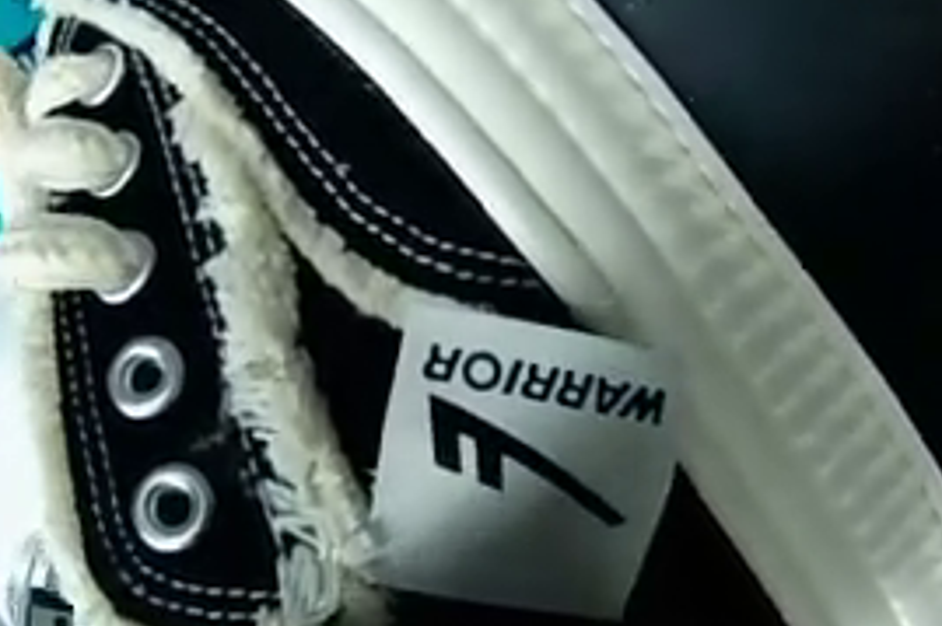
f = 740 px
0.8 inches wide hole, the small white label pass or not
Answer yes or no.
no
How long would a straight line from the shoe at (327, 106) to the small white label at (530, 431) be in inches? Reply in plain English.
It comes to 2.0 inches.
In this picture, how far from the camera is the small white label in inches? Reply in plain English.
3.5 inches or so.
